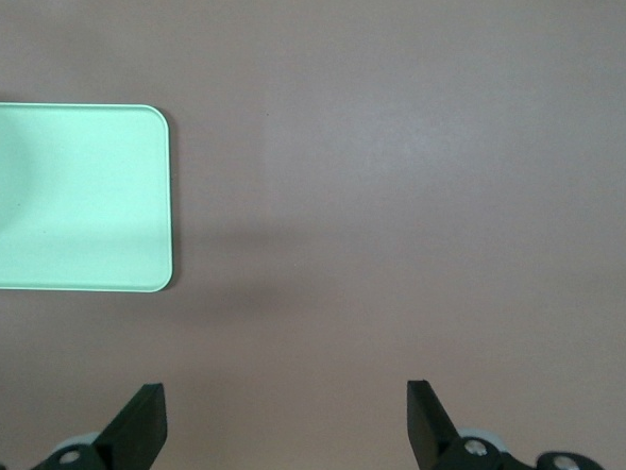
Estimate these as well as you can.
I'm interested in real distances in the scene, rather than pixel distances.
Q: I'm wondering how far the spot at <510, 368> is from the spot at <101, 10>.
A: About 77.7 centimetres.
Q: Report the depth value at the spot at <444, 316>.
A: About 60.4 centimetres.
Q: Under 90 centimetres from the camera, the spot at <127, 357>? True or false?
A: True.
